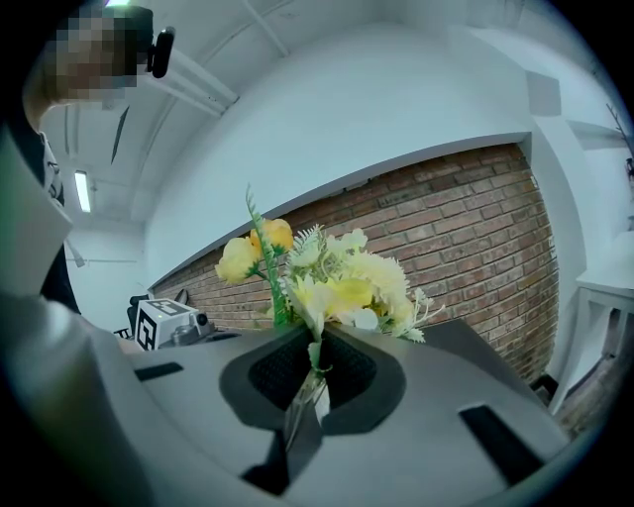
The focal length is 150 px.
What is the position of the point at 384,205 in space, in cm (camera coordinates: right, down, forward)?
(29.1, -19.8, 60.3)

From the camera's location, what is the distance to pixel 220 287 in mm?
1051

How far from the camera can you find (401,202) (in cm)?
57.4

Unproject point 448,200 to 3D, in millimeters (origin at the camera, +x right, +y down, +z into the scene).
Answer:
(547, -212, 491)

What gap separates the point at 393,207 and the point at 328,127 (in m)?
0.474

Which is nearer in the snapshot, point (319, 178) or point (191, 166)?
point (319, 178)

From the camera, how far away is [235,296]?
3.181 ft

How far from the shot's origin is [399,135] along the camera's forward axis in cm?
45.2

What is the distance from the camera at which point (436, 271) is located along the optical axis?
1.673ft

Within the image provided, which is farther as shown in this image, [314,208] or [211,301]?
[211,301]

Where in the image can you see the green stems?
(309, 382)

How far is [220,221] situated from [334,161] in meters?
0.767

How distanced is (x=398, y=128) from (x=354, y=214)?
0.414m

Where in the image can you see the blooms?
[341, 283]

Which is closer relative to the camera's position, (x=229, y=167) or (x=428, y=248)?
(x=428, y=248)

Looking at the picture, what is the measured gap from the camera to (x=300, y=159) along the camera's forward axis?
2.041 ft

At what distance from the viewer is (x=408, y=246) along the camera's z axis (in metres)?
0.561

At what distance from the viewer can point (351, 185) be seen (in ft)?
2.123

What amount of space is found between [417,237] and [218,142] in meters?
1.583
